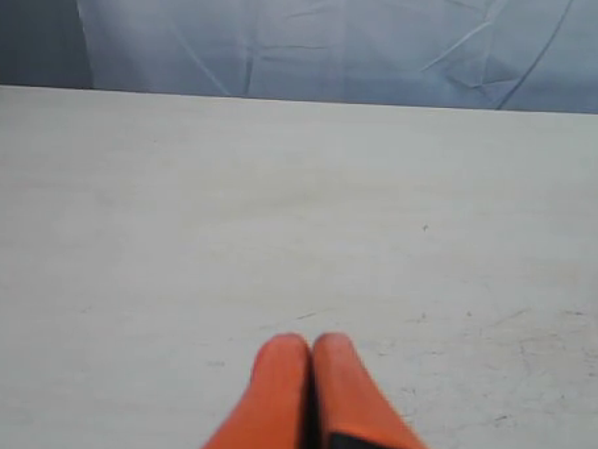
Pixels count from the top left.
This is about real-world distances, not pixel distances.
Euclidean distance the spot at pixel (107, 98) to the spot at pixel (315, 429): 64 cm
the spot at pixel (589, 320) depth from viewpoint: 40 cm
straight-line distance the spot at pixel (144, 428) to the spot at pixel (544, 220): 33 cm
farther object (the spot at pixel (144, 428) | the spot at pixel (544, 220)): the spot at pixel (544, 220)
